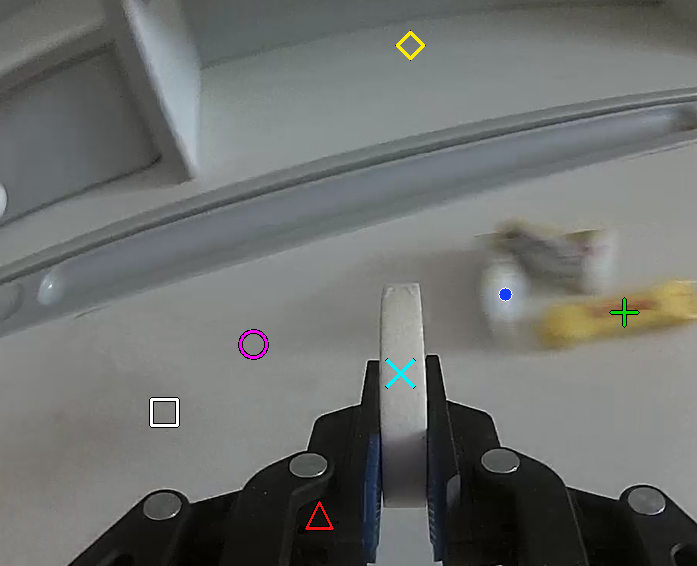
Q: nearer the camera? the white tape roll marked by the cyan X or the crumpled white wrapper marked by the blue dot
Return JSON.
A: {"result": "white tape roll"}
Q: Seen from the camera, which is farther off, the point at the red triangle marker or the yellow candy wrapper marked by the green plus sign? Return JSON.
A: {"result": "yellow candy wrapper marked by the green plus sign"}
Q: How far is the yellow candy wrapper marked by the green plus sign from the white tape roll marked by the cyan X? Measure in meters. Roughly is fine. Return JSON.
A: {"result_m": 0.12}
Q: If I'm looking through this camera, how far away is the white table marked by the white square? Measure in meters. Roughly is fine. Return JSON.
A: {"result_m": 0.17}
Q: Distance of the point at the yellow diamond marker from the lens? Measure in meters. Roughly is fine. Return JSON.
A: {"result_m": 0.32}
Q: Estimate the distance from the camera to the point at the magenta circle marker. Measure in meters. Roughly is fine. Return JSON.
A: {"result_m": 0.19}
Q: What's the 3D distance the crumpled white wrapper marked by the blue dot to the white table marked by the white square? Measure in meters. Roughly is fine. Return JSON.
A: {"result_m": 0.14}
